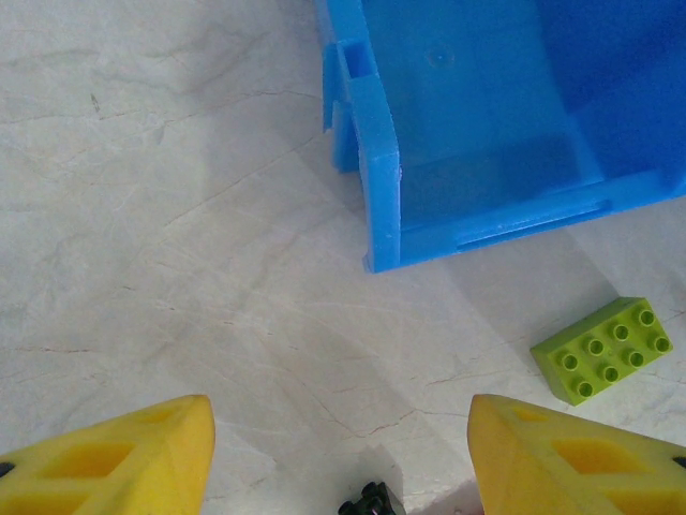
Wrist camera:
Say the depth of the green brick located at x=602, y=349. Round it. 22 centimeters
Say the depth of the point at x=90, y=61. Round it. 24 centimeters
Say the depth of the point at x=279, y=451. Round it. 23 centimeters
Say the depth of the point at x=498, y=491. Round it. 8 centimeters
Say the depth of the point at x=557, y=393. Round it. 23 centimeters
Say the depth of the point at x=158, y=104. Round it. 24 centimeters
